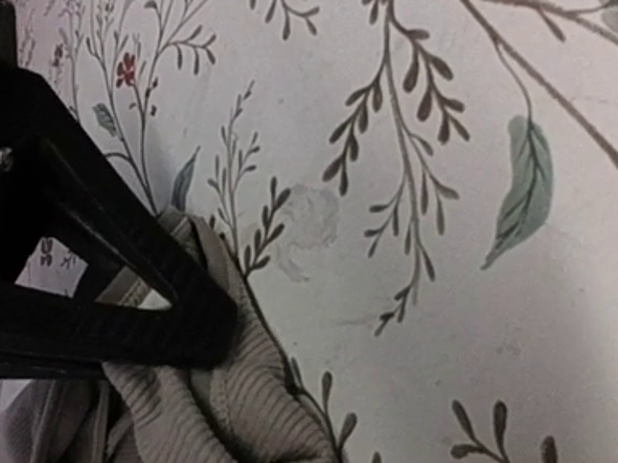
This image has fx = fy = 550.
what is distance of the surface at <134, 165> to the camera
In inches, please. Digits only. 7
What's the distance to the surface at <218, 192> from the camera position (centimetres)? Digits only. 15
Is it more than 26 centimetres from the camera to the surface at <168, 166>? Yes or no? No
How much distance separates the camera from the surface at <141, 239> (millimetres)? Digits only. 117
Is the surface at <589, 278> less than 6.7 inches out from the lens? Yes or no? Yes
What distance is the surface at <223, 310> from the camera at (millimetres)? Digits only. 121
